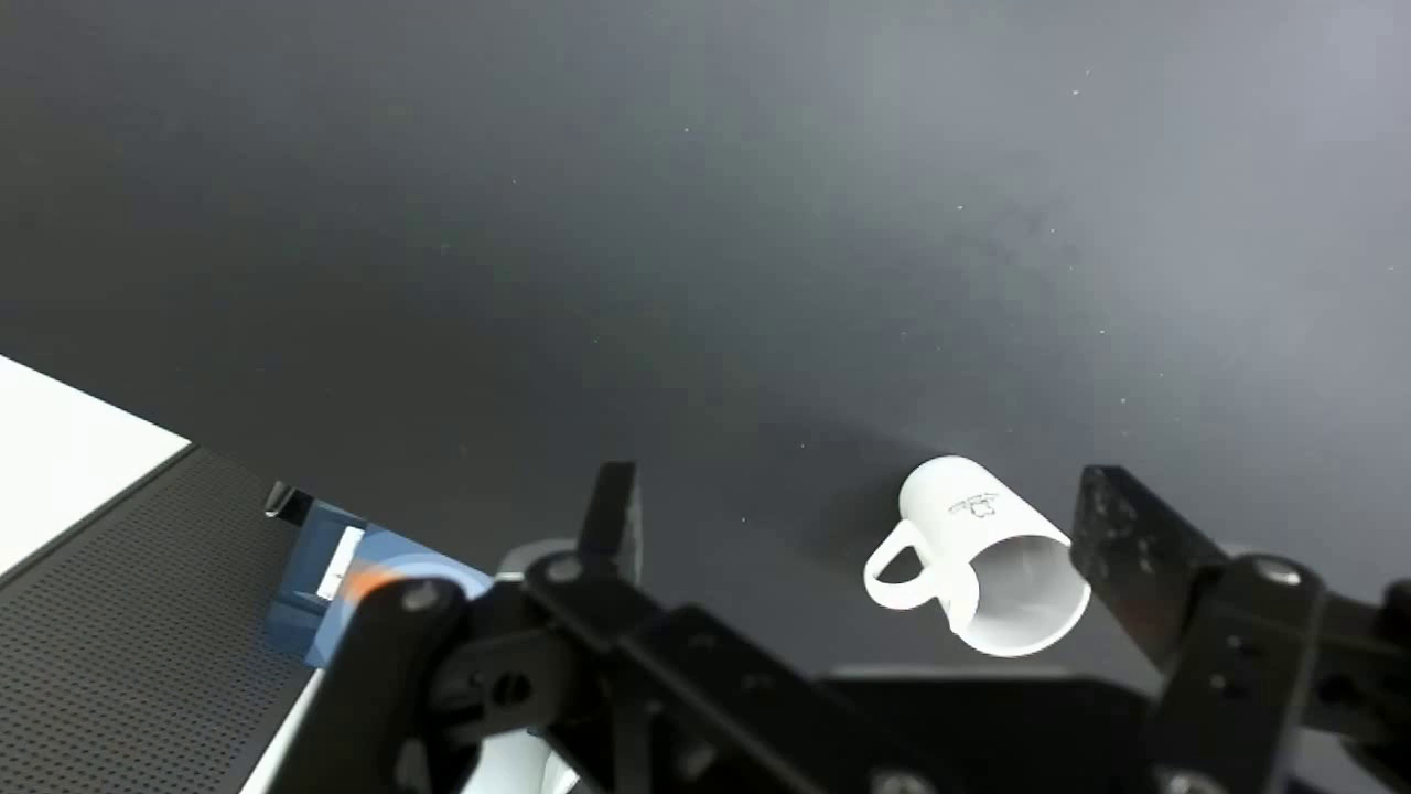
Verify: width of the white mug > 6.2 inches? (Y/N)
N.
